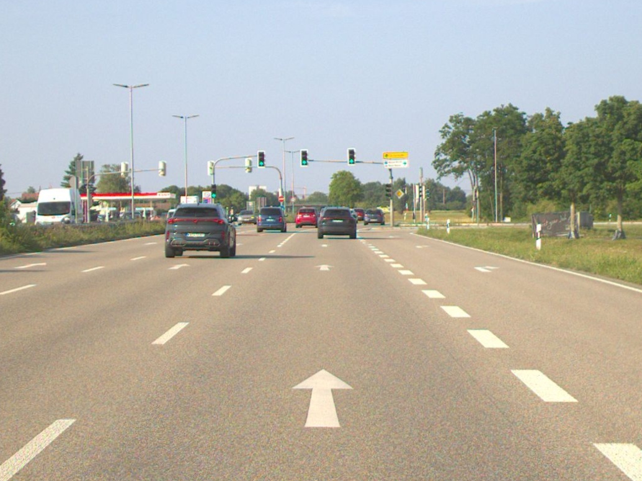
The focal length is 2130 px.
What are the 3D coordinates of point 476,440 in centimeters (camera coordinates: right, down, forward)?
(101, 129, 1380)

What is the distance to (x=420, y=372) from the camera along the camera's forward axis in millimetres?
19067

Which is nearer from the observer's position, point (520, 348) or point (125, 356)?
point (125, 356)

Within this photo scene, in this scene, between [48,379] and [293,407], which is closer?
[293,407]

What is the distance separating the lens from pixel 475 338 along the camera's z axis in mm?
23713

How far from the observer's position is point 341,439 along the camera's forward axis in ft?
45.0

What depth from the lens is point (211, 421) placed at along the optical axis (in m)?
14.9

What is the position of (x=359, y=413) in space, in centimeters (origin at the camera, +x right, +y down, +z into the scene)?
(28, 125, 1546)

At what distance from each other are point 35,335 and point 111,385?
21.2 feet

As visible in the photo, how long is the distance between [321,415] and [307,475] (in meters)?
3.09

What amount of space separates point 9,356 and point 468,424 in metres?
7.39

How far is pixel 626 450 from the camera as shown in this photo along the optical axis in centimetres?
1310

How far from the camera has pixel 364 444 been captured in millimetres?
13508

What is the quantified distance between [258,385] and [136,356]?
3488mm

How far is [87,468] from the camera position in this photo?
1213 cm

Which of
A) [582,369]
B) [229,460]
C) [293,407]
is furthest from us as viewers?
[582,369]

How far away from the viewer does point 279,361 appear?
20.3 m

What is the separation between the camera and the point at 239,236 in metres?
59.3

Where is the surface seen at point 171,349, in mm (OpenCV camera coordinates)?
(-1532, 1108, 21795)

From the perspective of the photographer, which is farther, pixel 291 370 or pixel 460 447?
pixel 291 370

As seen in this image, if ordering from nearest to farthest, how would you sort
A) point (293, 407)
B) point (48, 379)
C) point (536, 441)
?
point (536, 441), point (293, 407), point (48, 379)

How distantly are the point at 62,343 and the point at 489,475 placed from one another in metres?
11.3

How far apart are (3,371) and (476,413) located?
17.2 feet
